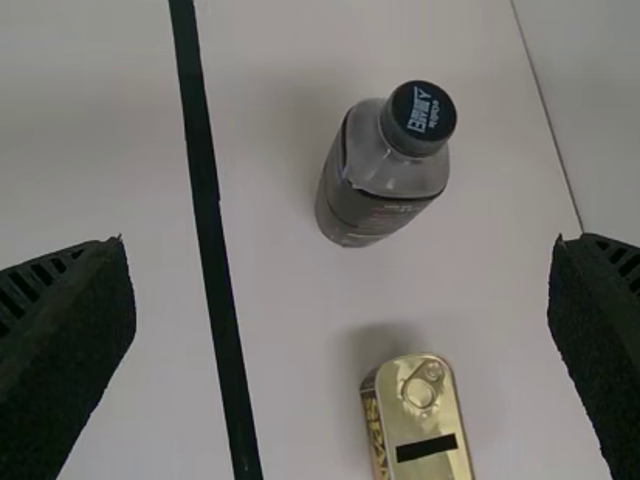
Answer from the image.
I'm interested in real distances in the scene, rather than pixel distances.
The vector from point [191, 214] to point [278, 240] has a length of 65 mm.
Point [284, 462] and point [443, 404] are 114 mm apart.
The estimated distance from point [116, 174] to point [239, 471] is 224 mm.
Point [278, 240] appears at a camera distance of 461 mm.
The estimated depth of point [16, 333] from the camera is 90 mm.
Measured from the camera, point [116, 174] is 453 mm away.
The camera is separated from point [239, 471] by 411 mm.
